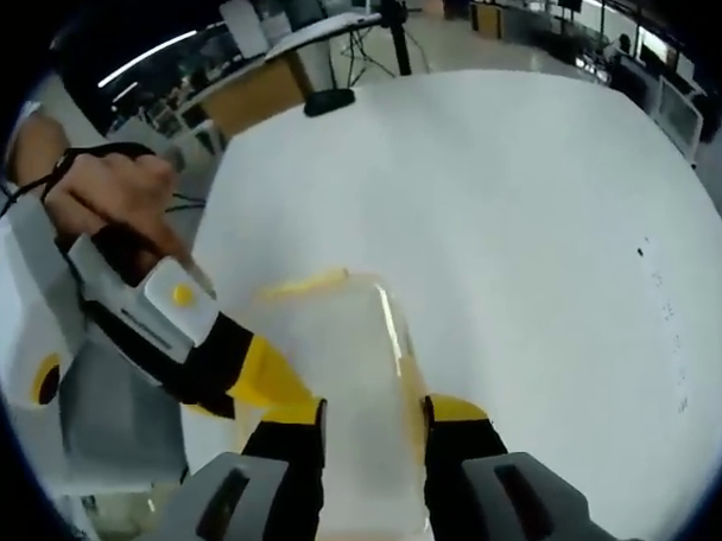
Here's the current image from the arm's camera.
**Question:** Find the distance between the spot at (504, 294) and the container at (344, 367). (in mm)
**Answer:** 150 mm

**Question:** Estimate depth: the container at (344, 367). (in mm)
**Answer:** I'd estimate 200 mm.

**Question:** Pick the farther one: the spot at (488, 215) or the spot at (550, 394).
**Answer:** The spot at (488, 215), I'd say.

